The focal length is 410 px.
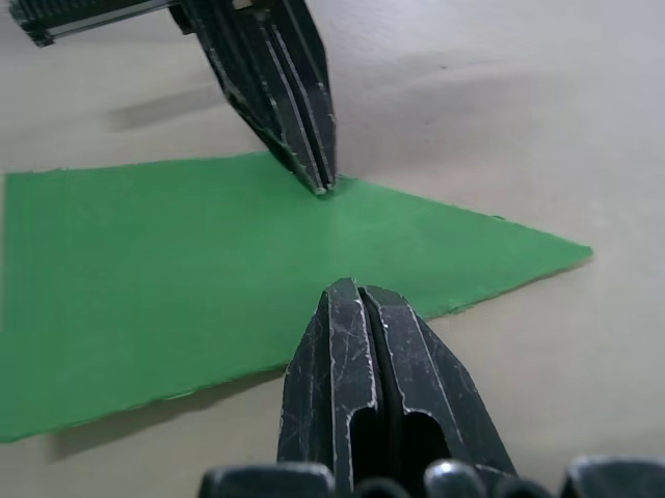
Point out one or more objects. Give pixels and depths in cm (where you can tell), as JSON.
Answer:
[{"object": "point", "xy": [551, 251], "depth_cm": 11.2}, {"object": "paper", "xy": [156, 270]}]

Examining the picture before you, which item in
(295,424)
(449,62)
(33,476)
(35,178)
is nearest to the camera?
(295,424)

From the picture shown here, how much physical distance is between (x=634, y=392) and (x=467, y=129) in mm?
90

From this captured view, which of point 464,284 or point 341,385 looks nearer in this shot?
point 341,385

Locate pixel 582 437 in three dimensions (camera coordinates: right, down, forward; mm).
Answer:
(54, 41, 86)

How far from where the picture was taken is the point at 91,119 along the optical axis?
146 mm

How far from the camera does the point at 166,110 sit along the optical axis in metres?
0.148

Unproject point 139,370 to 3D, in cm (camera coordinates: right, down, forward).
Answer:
(-4.6, 3.0, 9.6)

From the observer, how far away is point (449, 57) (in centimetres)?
16.0

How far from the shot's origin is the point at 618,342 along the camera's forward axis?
0.097 meters

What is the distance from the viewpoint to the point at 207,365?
0.317 ft

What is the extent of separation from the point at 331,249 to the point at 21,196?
10.2cm

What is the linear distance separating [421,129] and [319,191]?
43 mm

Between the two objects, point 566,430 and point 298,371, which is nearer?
point 298,371

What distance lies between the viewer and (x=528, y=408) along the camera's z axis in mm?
89

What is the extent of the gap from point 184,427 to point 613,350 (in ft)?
0.333

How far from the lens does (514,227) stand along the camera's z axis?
116mm

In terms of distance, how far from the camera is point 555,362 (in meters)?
0.095
